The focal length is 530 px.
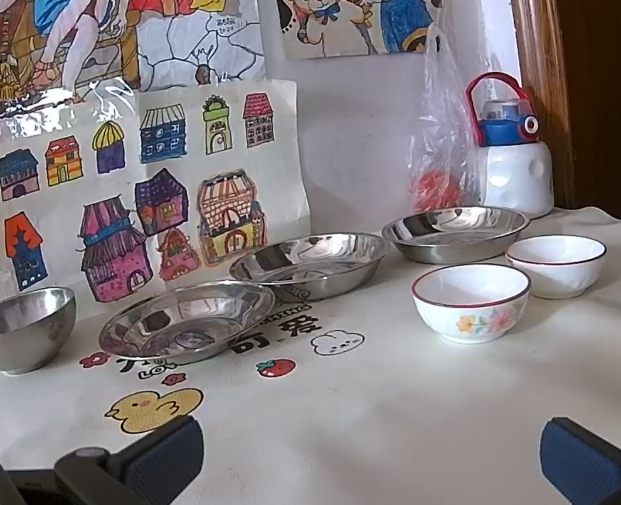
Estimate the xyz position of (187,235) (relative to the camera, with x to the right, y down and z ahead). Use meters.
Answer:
(-0.139, -0.020, 0.586)

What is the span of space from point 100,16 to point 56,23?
49 millimetres

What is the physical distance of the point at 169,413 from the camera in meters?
0.331

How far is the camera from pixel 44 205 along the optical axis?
510mm

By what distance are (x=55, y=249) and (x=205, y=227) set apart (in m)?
0.174

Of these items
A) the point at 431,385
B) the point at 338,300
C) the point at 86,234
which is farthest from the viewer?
the point at 86,234

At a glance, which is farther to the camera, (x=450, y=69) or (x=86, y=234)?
(x=450, y=69)

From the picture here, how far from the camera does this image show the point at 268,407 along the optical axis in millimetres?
321

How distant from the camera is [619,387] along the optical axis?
262 millimetres

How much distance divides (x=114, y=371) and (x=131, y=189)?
22.1cm

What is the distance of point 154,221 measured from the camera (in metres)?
0.566

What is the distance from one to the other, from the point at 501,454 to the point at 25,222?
1.639 ft

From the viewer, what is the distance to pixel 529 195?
61.9cm

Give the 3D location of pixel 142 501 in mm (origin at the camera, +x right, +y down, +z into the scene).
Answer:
(-27, 37, 71)

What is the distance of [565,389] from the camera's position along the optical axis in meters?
0.275

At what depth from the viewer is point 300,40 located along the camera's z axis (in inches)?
23.98

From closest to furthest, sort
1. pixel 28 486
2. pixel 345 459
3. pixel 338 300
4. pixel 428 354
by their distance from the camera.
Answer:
pixel 28 486 → pixel 345 459 → pixel 428 354 → pixel 338 300

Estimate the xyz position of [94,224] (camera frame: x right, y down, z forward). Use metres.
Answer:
(-0.235, -0.033, 0.538)

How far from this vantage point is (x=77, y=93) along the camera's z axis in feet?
1.663

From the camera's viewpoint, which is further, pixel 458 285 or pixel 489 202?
pixel 489 202

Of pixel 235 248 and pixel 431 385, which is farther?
pixel 235 248

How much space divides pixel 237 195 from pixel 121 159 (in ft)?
0.469

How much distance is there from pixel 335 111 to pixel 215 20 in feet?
0.621
